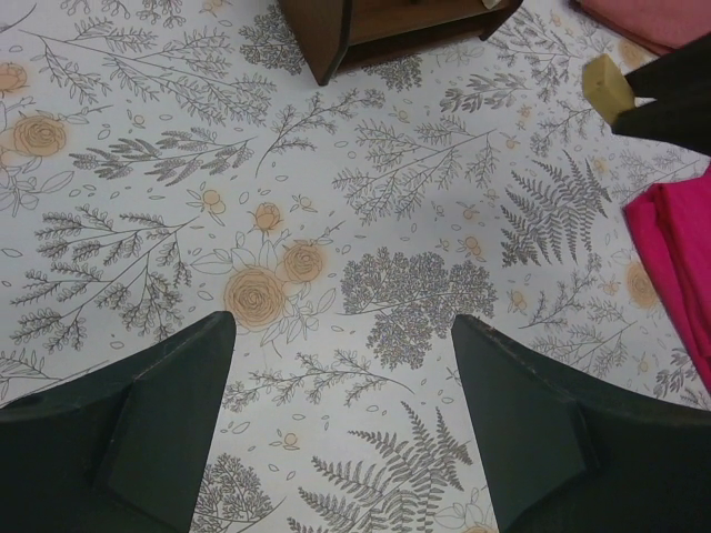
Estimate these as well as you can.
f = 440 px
Input: I need to know which is nearer the camera, pixel (x=150, y=180) or pixel (x=580, y=68).
Output: Pixel (x=150, y=180)
Input: What depth would a depth sensor at the camera report for pixel (x=592, y=295)? Measure in m.
Output: 0.388 m
Input: What is the distance between the camera and pixel (x=627, y=43)? Measure in m.
Output: 0.480 m
Input: Depth of pixel (x=297, y=478) from the viewer? Measure in m.
Output: 0.271 m
Input: What's the z-distance of pixel (x=521, y=405) from the camera? Measure in m.
Output: 0.093 m
